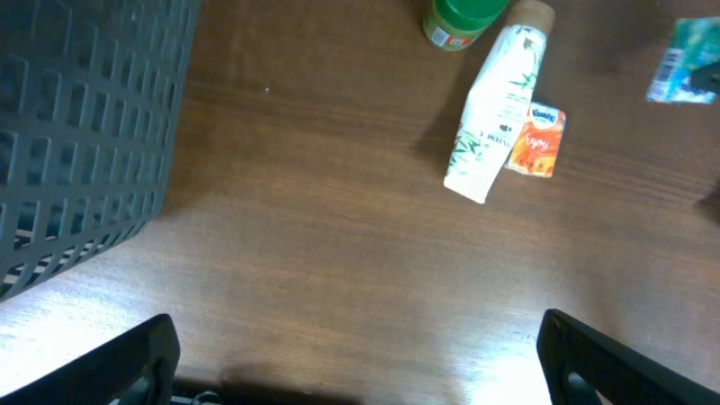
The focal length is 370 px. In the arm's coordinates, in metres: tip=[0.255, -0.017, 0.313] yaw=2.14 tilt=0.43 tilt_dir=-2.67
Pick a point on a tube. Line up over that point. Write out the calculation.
Tube: at (503, 86)
Where the gripper would land: (348, 225)
Error right in the image: about 0.162 m
Error up in the image: about 0.151 m
Image right, in the arm's axes = (cos(yaw), sin(yaw)) = (cos(2.14), sin(2.14)) = (-0.539, 0.842)
Image up, in the arm's axes = (-sin(yaw), cos(yaw)) = (-0.842, -0.539)
Move = error right * image right + error up * image up = 0.162 * (-0.539, 0.842) + 0.151 * (-0.842, -0.539) = (-0.214, 0.055) m
New position = tip + move = (0.255, -0.017) + (-0.214, 0.055) = (0.041, 0.038) m
Distance to move = sqrt((-0.214)^2 + 0.055^2) = 0.221 m
Already lined up (within 0.02 m)? 0.221 >= 0.02, so no
